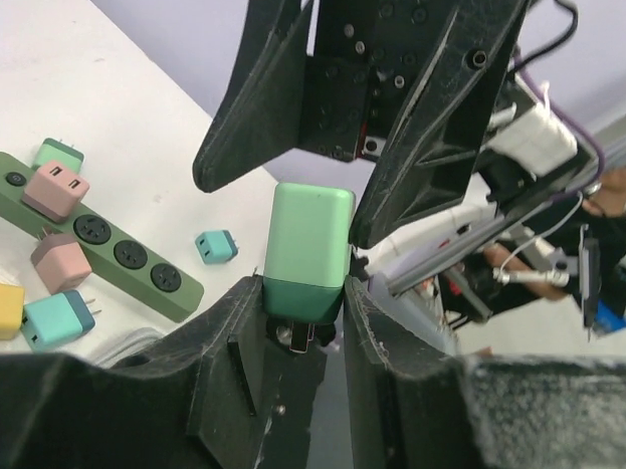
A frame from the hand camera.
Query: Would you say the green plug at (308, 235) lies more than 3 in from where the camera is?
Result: yes
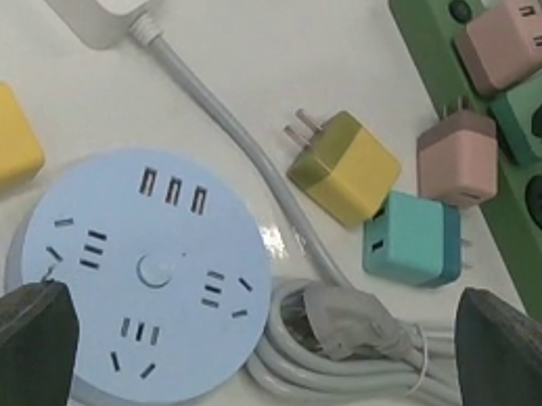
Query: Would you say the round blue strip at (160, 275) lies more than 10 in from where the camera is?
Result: yes
